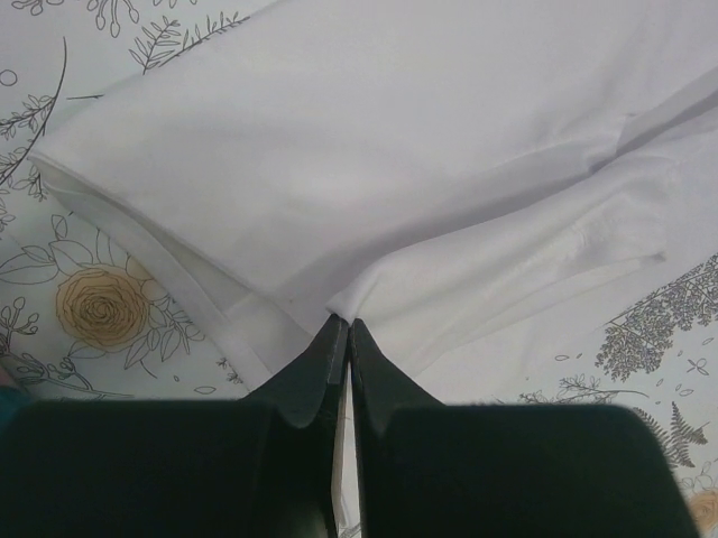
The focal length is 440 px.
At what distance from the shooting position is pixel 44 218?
0.183 meters

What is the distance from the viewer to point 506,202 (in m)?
0.210

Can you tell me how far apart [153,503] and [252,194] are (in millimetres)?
171

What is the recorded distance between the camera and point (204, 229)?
188 millimetres

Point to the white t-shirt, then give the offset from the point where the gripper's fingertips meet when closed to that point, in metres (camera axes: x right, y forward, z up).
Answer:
(370, 147), offset (0.011, 0.046, 0.074)

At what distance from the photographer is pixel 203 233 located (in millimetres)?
188

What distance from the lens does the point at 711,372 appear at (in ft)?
0.899

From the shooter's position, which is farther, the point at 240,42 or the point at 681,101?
the point at 681,101

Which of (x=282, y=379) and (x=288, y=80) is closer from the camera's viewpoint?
(x=282, y=379)

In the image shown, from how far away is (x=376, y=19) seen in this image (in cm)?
18.3

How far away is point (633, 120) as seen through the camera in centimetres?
21.2

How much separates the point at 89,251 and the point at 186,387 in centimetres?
7.8

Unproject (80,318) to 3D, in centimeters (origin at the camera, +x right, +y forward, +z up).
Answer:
(-12.2, 19.7, -2.1)

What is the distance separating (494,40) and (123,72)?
15.6 centimetres

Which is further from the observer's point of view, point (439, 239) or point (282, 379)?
point (439, 239)

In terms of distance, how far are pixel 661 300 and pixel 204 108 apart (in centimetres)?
26.3

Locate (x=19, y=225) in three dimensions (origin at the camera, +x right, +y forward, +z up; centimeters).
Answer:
(-13.8, 18.2, 2.0)

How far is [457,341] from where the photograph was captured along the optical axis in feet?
0.725
